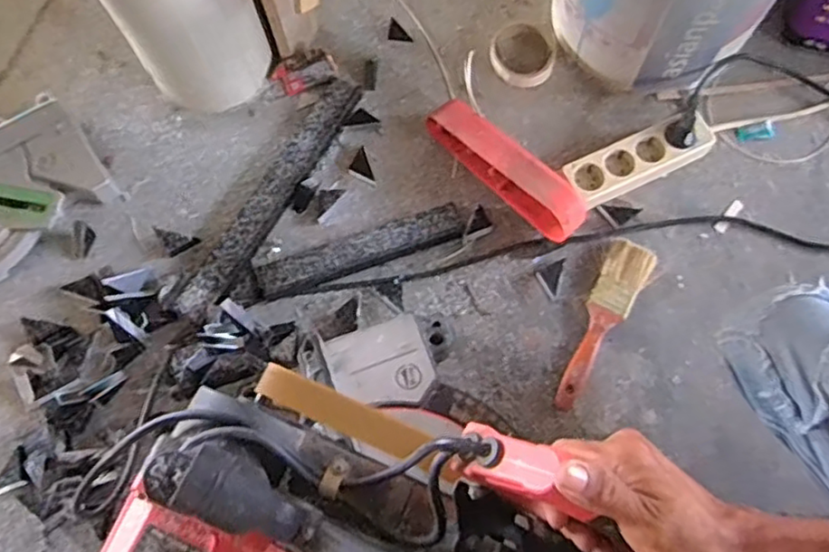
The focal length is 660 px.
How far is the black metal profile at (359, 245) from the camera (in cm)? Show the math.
Opposite edges: (256, 285), (465, 219)
True size parallel to the image plane ~ 27.2 cm
Apparent size = sqrt((465 - 256)**2 + (285 - 219)**2) = 219 px
Distance = focal length * true size / apparent size = 660 * 27.2 / 219 = 82.0 cm
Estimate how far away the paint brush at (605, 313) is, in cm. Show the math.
Opposite edges: (624, 238), (568, 410)
True size parallel to the image plane ~ 21.6 cm
Apparent size = sqrt((624 - 568)**2 + (410 - 238)**2) = 181 px
Distance = focal length * true size / apparent size = 660 * 21.6 / 181 = 78.8 cm
